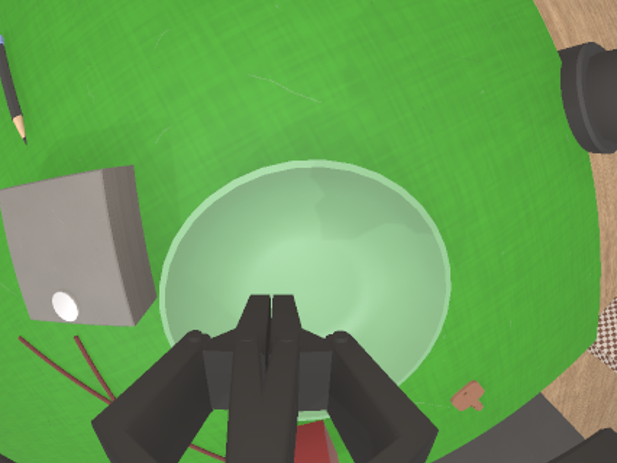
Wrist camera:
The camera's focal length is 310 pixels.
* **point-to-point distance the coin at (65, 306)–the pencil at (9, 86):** 14.8cm.
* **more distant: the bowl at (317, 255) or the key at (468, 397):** The key.
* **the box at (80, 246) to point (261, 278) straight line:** 9.7cm.
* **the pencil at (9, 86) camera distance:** 11.8cm.
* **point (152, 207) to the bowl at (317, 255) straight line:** 9.5cm.
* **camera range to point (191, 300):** 15.1cm.
